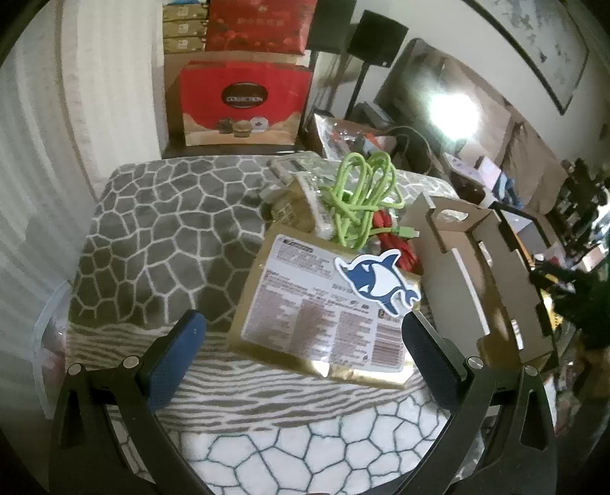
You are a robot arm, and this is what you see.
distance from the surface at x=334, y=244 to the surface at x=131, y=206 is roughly twenty-three centimetres
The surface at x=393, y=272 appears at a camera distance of eighteen centimetres.
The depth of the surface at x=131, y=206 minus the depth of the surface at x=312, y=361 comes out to eight centimetres.
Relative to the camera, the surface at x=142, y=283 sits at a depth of eighteen centimetres.
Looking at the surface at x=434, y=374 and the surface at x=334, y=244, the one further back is the surface at x=334, y=244.
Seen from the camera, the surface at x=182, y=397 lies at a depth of fourteen centimetres.
